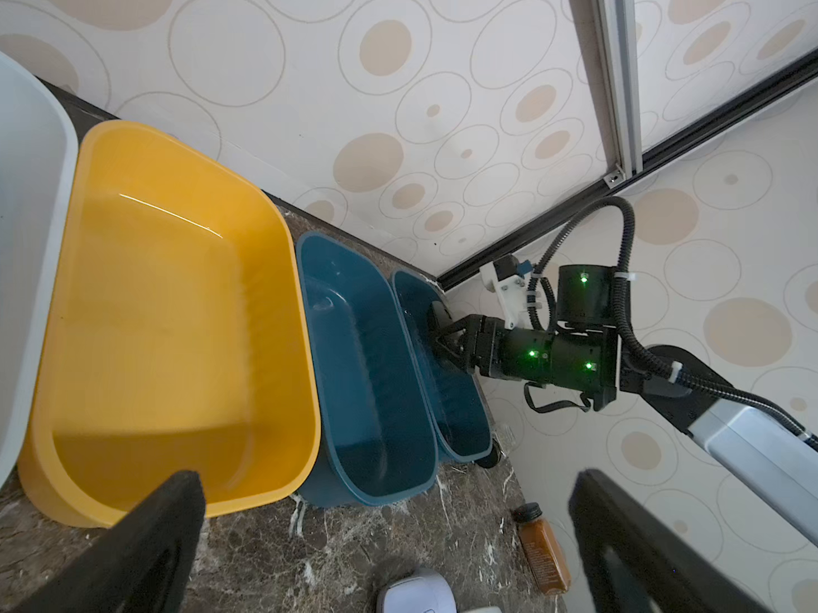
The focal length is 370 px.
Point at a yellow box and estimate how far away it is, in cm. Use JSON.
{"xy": [178, 370], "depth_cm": 27.1}
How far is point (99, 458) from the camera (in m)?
0.21
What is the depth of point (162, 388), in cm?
25.6
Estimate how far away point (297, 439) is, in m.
0.26
